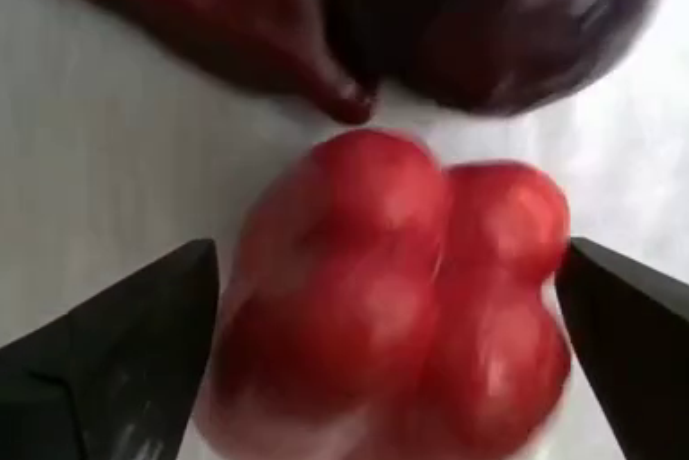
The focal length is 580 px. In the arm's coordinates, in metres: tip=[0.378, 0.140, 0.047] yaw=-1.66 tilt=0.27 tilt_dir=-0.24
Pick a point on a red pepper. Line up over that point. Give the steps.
Red pepper: pixel (388, 372)
Spot straight below the gripper: (388, 264)
Offset right in the picture ~ -0.003 m
Offset up in the picture ~ -0.007 m
Picture right, in the arm's axes = (cos(yaw), sin(yaw)) = (cos(-1.66), sin(-1.66)) = (-0.089, -0.996)
Picture up, in the arm's axes = (-sin(yaw), cos(yaw)) = (0.996, -0.089)
Move = offset right * picture right + offset up * picture up = -0.003 * (-0.089, -0.996) + (-0.007) * (0.996, -0.089) = (-0.007, 0.004) m
Target = tip + move = (0.378, 0.140) + (-0.007, 0.004) = (0.371, 0.144) m
Distance to move = sqrt((-0.007)**2 + 0.004**2) = 0.008 m
Already lined up (within 0.02 m)? 0.008 < 0.02, so yes
